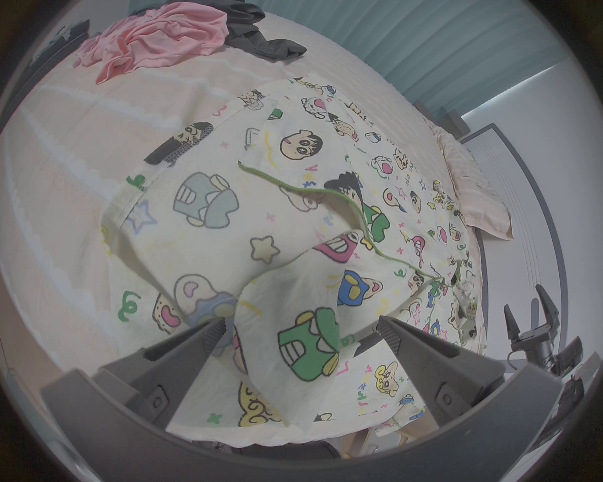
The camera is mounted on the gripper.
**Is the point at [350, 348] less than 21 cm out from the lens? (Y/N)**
Y.

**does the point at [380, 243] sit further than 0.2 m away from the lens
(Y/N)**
N.

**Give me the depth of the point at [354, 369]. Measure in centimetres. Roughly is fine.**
12 cm.

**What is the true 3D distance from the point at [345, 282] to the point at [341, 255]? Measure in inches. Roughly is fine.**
1 in.

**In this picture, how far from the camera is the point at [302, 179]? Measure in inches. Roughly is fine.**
5 in.

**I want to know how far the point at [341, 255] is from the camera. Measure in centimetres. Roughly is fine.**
12 cm.

